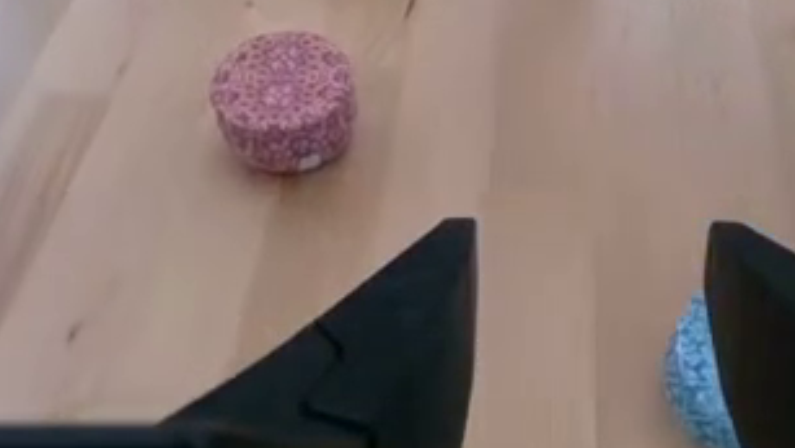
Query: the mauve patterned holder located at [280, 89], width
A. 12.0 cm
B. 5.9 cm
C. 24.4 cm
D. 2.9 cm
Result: B.
